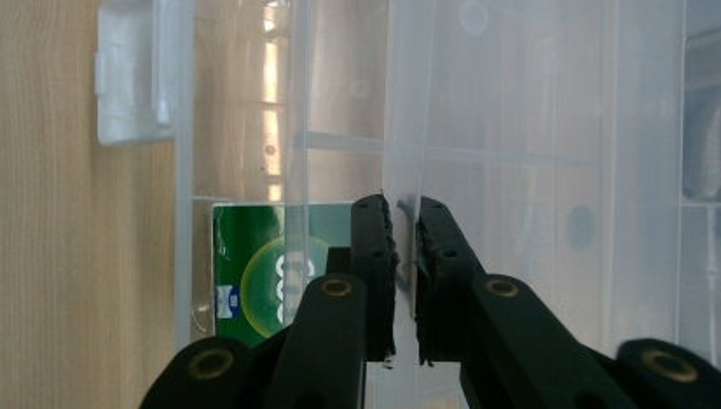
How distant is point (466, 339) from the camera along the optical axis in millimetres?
77

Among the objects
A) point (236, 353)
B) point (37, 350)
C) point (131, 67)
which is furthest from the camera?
point (37, 350)

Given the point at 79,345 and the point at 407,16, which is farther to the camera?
the point at 79,345

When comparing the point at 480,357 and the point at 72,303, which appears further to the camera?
the point at 72,303

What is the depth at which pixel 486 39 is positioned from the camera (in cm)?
19.3

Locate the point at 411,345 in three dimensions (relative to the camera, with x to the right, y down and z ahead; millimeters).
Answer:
(14, 38, 103)

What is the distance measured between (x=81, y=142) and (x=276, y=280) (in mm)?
144

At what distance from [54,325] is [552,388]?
25.8 centimetres

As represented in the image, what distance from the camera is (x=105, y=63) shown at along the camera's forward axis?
17.8cm

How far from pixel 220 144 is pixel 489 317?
0.228 metres

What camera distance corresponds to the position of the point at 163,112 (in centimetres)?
14.9

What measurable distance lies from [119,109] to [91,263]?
0.100m

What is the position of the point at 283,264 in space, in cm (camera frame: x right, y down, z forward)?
(-3.8, 3.0, 18.7)

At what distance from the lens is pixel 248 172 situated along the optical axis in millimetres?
259

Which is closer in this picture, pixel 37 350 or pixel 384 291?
pixel 384 291

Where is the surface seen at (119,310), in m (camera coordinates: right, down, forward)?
(-0.143, 0.063, 0.225)

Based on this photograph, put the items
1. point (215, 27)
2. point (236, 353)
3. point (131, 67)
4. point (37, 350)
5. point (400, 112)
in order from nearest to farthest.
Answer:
1. point (236, 353)
2. point (400, 112)
3. point (131, 67)
4. point (37, 350)
5. point (215, 27)

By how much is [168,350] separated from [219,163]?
0.122m

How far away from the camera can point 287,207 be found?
18.7 centimetres

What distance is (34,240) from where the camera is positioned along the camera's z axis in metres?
0.208

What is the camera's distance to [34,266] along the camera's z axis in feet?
0.682

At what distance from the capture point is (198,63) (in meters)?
0.247

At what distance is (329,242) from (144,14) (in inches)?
5.34
